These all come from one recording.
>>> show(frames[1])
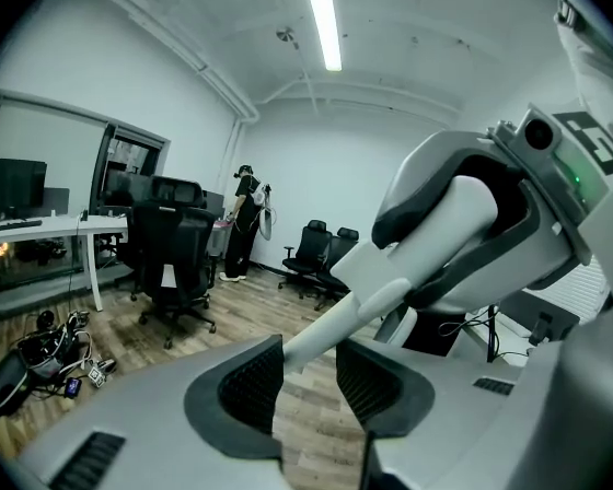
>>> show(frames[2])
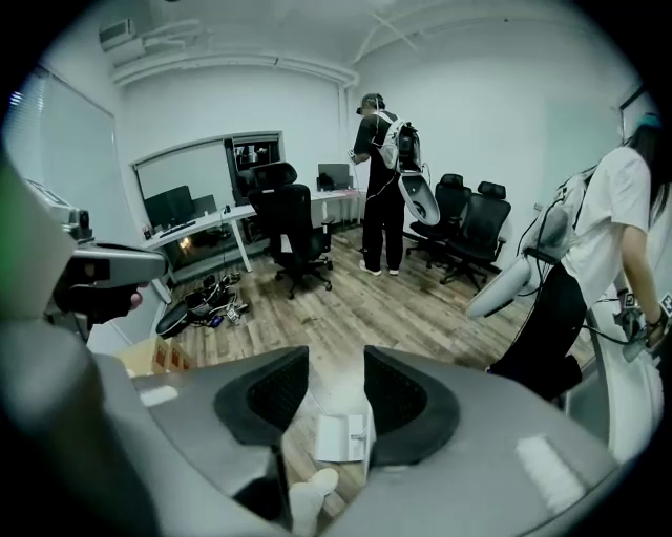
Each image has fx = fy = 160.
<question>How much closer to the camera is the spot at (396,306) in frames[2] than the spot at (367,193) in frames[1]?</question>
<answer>4.0 feet</answer>
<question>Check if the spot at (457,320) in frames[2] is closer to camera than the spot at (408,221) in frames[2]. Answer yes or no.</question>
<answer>yes</answer>
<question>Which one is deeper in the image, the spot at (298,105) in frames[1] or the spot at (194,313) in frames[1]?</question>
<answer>the spot at (298,105) in frames[1]</answer>
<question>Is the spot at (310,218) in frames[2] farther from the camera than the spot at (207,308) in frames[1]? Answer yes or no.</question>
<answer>no</answer>
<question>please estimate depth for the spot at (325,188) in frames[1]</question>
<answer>9.0 feet</answer>
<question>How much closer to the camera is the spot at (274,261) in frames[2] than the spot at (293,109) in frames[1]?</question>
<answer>2.1 feet</answer>
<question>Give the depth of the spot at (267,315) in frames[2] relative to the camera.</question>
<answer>4.4 feet</answer>
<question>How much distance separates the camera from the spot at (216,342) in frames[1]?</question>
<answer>3.6 feet</answer>
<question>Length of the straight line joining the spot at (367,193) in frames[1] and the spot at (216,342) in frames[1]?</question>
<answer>9.2 feet</answer>
